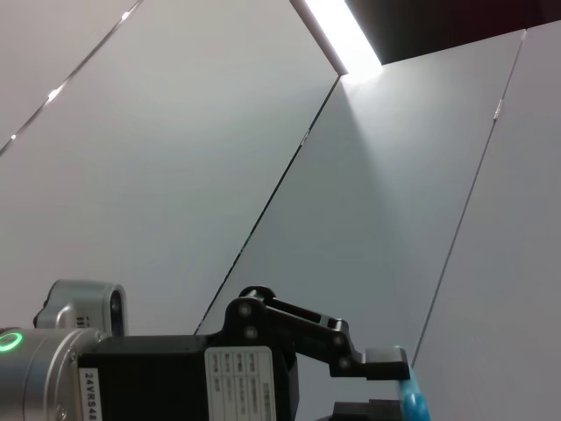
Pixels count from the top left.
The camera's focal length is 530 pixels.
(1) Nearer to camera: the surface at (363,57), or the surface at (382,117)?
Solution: The surface at (382,117).
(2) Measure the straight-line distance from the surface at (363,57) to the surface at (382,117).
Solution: Approx. 1415 millimetres.
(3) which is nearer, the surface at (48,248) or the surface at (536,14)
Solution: The surface at (48,248).
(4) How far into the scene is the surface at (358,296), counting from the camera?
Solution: Approx. 735 millimetres.
